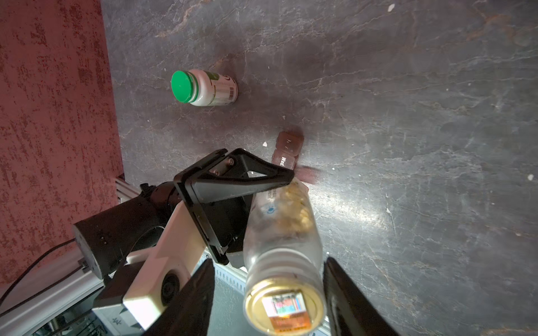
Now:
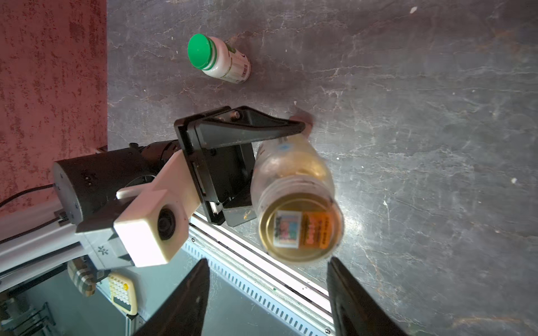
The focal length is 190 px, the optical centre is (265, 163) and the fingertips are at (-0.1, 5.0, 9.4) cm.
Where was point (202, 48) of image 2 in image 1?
[183, 84]
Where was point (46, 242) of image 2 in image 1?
[75, 288]
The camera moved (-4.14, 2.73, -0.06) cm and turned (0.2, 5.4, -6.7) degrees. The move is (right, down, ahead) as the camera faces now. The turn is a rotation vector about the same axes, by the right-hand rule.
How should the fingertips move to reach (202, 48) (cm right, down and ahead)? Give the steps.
In image 1: (183, 84)
Lens distortion: small
Corrected for the turn = (183, 84) rotated by (-0.2, -5.4, 6.7) degrees = (171, 71)
Parallax in x = 171 - 202 = -31 px
Pixels from centre = 171 - 265 = -94 px
Depth = (focal length · move right - pixels from centre · move ahead) / parallax = (190 · (-4.14) - (-94) · (-0.06)) / (-31) = (-786.6 - 5.64) / (-31) = -792.24 / (-31) = 25.6 cm
Right of the camera ≈ -8.5 cm
Down from the camera ≈ -14.5 cm
Offset = (right, down, depth) - fingertips = (-8.5, -14.5, 25.6) - (-0.1, 5.0, 9.4) = (-8.4, -19.5, 16.2) cm
If I closed now, would that point be between the fingertips? no
